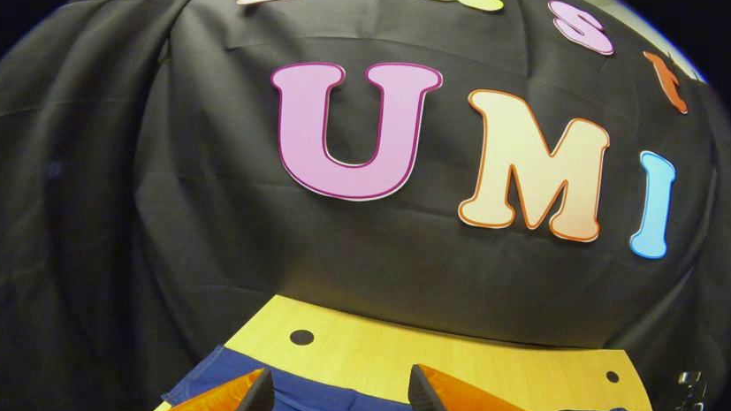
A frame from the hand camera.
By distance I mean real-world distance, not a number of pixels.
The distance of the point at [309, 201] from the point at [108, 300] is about 617 mm.
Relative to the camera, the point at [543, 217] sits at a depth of 441 mm.
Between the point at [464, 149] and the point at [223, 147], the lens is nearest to the point at [464, 149].
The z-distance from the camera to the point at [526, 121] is 425 mm.
